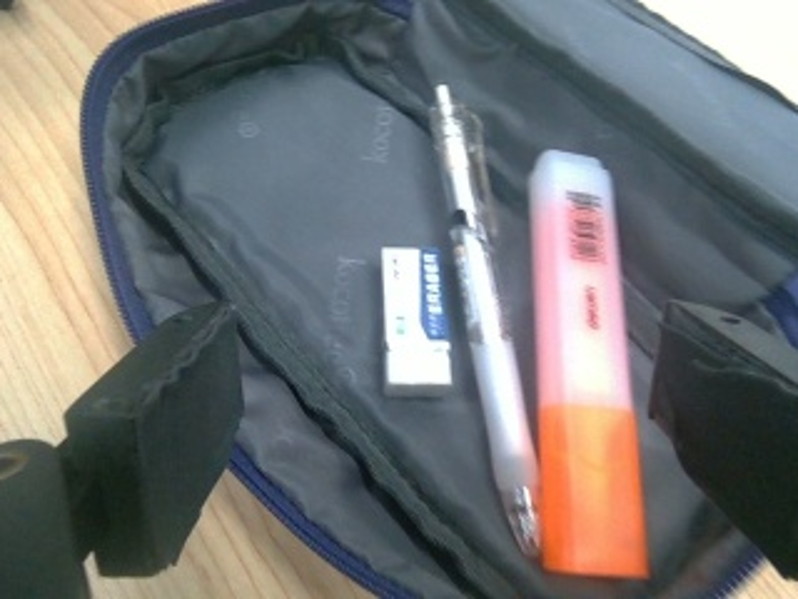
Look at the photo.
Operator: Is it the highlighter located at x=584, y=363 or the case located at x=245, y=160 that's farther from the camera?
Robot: the case
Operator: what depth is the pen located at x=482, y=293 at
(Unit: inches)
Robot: 6.3 inches
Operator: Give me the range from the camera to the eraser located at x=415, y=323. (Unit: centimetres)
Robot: 15.6 centimetres
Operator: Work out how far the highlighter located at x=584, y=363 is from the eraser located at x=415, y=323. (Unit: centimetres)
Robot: 4.7 centimetres
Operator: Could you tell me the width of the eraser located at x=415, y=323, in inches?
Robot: 0.7 inches
